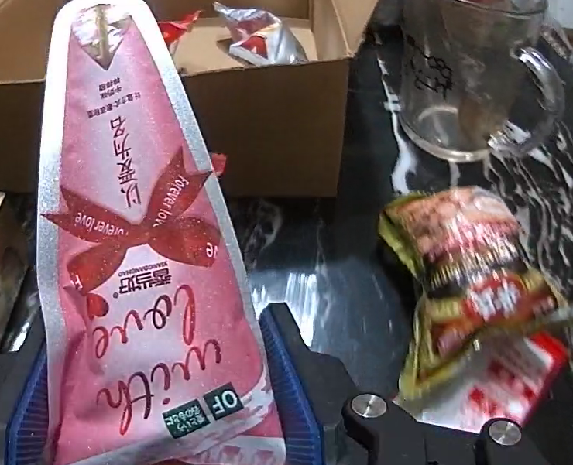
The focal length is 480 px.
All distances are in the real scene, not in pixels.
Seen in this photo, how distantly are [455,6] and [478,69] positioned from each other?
0.126ft

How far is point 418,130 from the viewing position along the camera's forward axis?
29.3 centimetres

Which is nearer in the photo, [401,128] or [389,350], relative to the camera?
[389,350]

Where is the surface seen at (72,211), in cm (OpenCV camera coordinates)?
(-4.9, -0.4, 10.1)

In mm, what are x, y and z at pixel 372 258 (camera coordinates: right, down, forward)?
(45, 14, 245)

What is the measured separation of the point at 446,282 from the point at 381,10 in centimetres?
29.0

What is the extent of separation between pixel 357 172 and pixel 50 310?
0.718 feet

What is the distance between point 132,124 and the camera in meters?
0.105

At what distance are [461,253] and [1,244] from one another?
0.208m

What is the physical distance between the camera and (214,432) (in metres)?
0.092

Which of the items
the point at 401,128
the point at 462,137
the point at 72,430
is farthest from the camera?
the point at 401,128

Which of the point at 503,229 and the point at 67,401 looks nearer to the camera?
the point at 67,401

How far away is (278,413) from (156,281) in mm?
39

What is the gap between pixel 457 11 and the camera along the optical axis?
215mm

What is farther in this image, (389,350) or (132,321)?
(389,350)

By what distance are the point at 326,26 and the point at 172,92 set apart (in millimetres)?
225

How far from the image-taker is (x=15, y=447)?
0.065 metres

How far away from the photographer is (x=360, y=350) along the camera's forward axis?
212mm

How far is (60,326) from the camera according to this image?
9.5 centimetres

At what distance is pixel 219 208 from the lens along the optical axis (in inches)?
4.13

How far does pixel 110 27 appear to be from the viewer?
111mm

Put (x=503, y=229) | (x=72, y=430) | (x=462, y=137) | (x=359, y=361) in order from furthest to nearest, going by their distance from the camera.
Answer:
(x=462, y=137), (x=359, y=361), (x=503, y=229), (x=72, y=430)

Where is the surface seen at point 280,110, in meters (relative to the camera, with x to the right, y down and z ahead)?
(-0.002, -0.058, 0.222)
